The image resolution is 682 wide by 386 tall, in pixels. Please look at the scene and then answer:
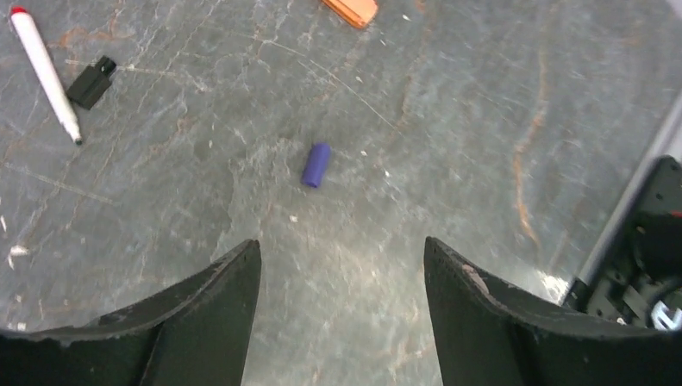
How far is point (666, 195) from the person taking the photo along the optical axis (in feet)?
1.20

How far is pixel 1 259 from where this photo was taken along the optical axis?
20.9cm

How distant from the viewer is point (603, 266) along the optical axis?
1.098 feet

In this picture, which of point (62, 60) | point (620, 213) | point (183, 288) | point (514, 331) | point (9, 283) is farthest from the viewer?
point (620, 213)

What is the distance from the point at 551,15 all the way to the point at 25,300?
47.3 centimetres

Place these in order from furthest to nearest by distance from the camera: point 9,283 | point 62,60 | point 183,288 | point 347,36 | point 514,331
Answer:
point 347,36 → point 62,60 → point 9,283 → point 183,288 → point 514,331

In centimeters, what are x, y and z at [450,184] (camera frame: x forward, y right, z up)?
(30.1, 8.9, 0.6)

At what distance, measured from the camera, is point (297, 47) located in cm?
27.7

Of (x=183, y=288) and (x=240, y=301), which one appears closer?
(x=183, y=288)

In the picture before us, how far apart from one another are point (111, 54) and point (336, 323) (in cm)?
23.1

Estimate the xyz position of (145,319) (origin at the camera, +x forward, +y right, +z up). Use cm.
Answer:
(7.3, -3.9, -2.5)

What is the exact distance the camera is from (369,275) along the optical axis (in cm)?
27.2

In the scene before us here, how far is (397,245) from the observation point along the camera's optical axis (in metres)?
0.28

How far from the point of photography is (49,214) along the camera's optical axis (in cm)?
21.8

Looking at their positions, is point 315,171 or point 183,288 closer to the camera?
point 183,288

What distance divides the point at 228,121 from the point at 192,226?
0.07 m

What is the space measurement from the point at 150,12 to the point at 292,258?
0.621 ft

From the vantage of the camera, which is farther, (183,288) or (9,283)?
(9,283)

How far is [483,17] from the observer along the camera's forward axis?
33.3 centimetres

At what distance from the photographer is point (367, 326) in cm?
26.7

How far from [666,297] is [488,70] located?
11.23 inches

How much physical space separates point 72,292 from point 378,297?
0.19 metres

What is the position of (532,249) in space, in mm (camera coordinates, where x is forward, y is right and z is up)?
(318, 166, -49)
